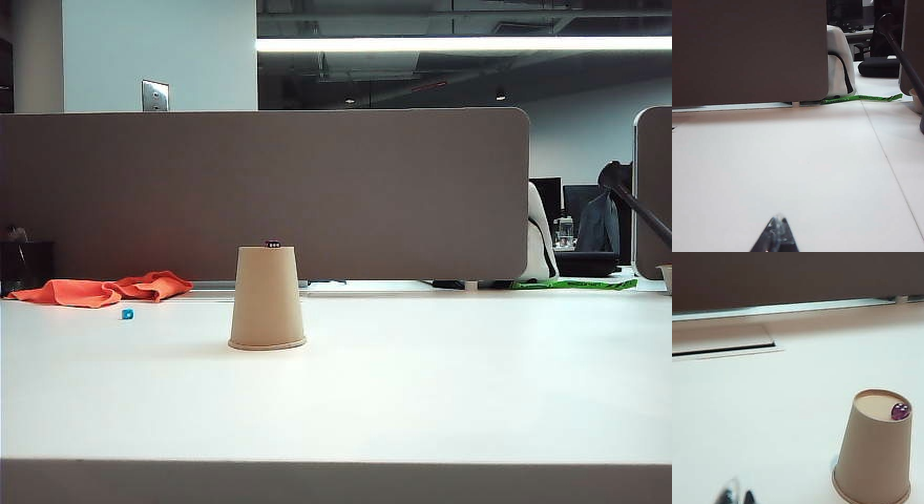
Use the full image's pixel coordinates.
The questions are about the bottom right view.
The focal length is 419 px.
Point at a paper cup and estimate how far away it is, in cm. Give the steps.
Position in the image: (873, 452)
Edges: (841, 449), (910, 451)
Span in pixels = √((910 − 841)² + (451 − 449)²) = 69 px
True span ≈ 6.3 cm
Distance from the camera = focal length × true span / span in pixels = 419 × 6.3 / 69 = 38.3 cm
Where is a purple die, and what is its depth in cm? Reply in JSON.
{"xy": [899, 410], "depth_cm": 36.8}
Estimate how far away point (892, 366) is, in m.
0.641
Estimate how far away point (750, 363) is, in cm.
63.3
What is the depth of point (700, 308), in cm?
75.3
